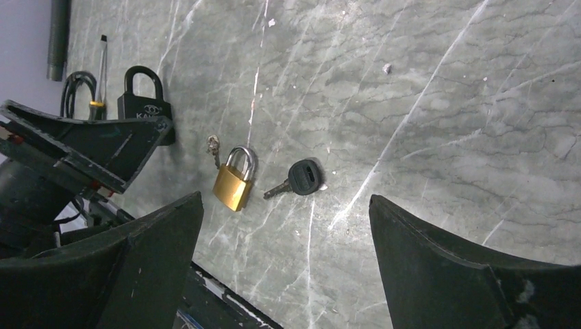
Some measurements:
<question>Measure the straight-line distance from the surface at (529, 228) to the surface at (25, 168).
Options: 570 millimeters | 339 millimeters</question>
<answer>339 millimeters</answer>
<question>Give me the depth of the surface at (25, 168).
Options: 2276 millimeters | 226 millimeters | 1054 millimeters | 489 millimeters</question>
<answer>226 millimeters</answer>
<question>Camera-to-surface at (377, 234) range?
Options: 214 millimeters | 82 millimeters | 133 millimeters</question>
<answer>133 millimeters</answer>
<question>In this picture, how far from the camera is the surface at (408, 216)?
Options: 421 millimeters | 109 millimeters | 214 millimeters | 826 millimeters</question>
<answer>109 millimeters</answer>
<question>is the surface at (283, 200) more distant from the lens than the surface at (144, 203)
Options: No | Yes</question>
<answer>No</answer>
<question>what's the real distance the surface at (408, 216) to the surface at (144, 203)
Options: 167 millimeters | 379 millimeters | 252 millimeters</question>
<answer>379 millimeters</answer>
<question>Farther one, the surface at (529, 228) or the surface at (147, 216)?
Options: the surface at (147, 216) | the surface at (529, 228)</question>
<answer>the surface at (529, 228)</answer>
